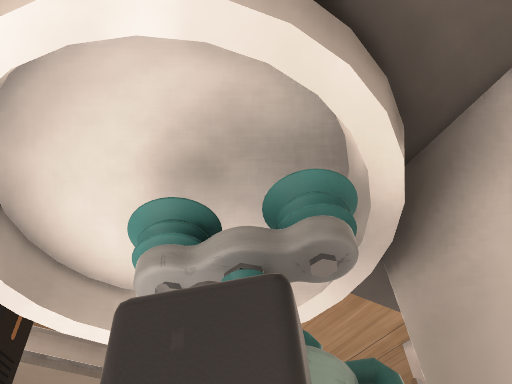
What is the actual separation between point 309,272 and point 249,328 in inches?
2.77

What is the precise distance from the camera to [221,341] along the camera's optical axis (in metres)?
0.068

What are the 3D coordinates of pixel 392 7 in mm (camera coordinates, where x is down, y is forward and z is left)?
(-65, 156, -48)

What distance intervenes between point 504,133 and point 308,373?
0.443 feet

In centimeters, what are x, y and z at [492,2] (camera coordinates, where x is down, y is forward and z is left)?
(-6.7, 15.7, -8.4)

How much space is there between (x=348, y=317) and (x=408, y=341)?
392 millimetres

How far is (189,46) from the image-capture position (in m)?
0.139

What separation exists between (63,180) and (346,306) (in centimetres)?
184.7

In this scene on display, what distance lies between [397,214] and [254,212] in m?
0.060

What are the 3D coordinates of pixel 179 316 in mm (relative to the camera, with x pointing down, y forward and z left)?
(20, 73, 13)

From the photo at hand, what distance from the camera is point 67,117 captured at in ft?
0.504

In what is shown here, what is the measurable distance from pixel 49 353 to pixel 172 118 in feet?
5.334

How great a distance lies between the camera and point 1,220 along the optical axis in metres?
0.177

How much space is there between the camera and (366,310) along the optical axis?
6.304 feet

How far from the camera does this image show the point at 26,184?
171 mm

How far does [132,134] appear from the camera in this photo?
0.529 ft

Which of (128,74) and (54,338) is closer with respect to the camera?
(128,74)

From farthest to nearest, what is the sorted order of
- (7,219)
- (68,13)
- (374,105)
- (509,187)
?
1. (7,219)
2. (509,187)
3. (374,105)
4. (68,13)

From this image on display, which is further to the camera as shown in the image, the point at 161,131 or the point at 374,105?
the point at 161,131

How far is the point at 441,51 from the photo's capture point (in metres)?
0.168

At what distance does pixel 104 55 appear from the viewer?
0.139 metres

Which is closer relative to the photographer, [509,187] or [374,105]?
[374,105]

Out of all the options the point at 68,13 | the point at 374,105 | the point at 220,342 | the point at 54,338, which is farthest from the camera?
the point at 54,338
